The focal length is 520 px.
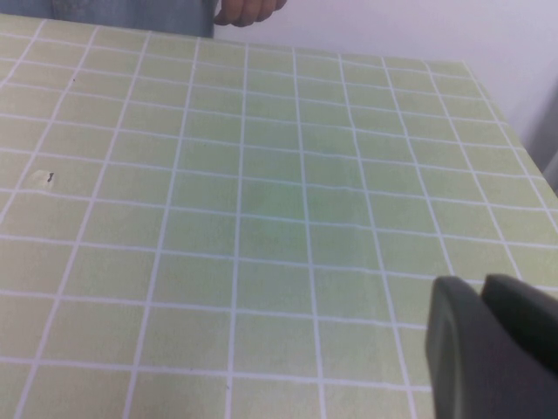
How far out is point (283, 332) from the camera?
331mm

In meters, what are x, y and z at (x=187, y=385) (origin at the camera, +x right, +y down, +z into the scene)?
(-0.047, 0.095, 0.294)

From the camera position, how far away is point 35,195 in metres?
0.373

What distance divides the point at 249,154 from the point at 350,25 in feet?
1.284

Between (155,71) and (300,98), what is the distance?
0.484ft

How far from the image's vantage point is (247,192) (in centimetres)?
42.0

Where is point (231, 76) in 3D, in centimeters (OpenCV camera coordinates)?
(-4.2, -14.5, 54.7)

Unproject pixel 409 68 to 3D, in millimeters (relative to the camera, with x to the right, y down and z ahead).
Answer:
(168, -179, 644)

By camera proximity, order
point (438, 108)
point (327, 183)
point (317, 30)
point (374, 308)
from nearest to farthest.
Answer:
point (374, 308), point (327, 183), point (438, 108), point (317, 30)

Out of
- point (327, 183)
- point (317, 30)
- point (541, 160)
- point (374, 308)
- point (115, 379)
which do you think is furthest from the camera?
point (541, 160)

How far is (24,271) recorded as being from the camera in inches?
12.88

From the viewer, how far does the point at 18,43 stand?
1.674 ft

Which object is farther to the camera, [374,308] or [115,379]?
[374,308]

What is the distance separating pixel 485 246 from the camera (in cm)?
42.9

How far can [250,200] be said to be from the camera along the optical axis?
1.357ft

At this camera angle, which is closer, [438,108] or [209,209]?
[209,209]

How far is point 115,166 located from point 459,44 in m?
0.589

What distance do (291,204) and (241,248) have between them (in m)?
0.066

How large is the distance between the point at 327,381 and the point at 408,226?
0.166 m

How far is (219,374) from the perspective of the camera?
0.992ft

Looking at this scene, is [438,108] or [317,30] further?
[317,30]

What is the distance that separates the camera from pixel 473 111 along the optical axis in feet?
1.956

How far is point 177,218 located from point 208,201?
32mm
